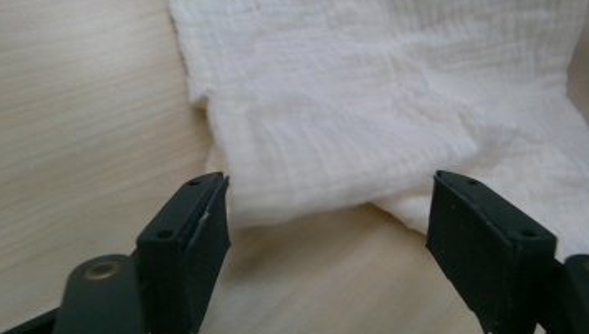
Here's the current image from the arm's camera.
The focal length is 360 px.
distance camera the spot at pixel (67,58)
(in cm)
I'd estimate 17.7 cm.

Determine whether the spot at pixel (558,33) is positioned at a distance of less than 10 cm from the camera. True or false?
false

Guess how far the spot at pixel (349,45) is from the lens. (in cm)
That's 23.7 cm.

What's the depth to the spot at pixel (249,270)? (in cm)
The camera is 13.9 cm from the spot at pixel (249,270).

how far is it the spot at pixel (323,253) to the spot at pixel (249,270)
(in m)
They're about 0.033 m apart.

